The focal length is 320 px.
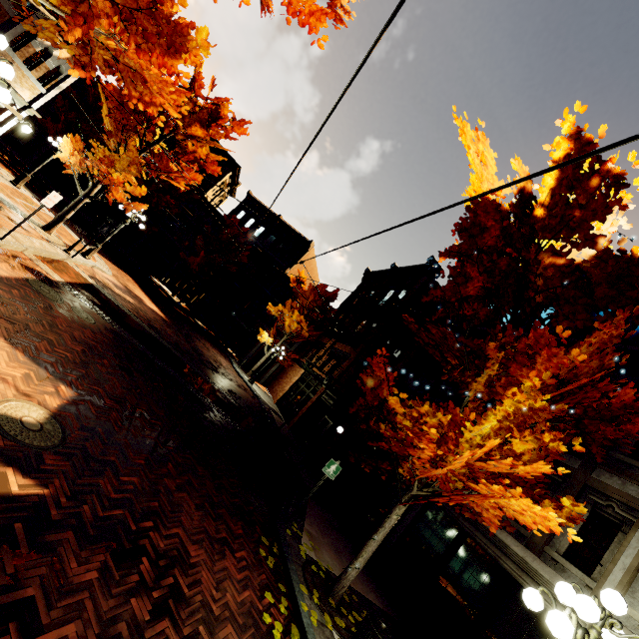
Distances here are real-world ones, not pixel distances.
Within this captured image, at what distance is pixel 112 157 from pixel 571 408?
17508 mm

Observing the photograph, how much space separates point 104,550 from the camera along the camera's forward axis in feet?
12.7

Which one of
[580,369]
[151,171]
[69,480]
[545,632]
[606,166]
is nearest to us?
[69,480]

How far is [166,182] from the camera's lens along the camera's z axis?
94.9 feet

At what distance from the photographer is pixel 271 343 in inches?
1110

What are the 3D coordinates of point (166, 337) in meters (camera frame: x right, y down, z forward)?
(-7.46, 0.90, 15.55)

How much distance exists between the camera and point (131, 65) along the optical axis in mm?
6523

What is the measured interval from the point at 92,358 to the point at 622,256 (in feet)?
36.4

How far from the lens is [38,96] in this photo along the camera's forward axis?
1281cm

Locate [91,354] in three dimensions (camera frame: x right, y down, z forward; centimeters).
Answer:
(-564, 88, 789)

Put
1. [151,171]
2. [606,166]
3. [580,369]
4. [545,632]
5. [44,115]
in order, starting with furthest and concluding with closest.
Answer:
[44,115]
[151,171]
[545,632]
[580,369]
[606,166]

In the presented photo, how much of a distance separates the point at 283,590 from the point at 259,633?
1412mm

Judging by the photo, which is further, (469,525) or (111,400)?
(469,525)

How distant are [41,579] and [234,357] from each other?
27.5m

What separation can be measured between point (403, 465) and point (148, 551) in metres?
4.79

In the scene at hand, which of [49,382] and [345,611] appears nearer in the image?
[49,382]

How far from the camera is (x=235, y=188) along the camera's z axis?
42.1 m

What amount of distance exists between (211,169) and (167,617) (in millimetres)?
17193

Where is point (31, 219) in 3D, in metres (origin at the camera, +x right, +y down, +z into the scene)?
(-12.19, -4.24, 13.52)

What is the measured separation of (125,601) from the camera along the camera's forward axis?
3576mm

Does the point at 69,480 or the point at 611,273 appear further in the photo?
the point at 611,273

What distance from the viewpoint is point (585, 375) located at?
6566 mm

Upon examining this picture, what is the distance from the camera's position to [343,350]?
936 inches
